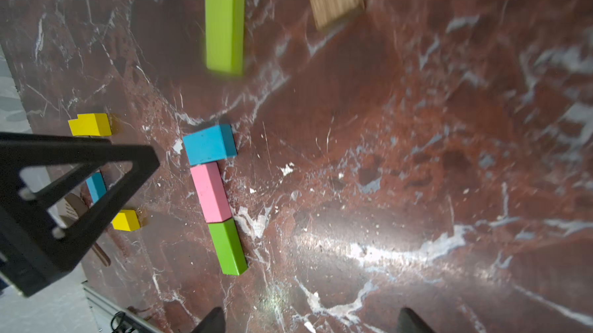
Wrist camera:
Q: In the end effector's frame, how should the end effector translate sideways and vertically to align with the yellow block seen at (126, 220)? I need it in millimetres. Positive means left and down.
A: 298, 114
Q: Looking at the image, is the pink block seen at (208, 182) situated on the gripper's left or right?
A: left
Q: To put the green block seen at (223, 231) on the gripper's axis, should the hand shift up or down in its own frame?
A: down
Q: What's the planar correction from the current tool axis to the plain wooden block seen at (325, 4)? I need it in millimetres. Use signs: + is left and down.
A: -8, -122
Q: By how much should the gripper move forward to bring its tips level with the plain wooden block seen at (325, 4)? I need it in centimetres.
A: 11.2
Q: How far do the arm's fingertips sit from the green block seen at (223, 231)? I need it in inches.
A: 7.0
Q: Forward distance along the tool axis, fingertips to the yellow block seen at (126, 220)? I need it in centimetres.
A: 23.5
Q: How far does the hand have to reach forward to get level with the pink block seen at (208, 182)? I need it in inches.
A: 6.0
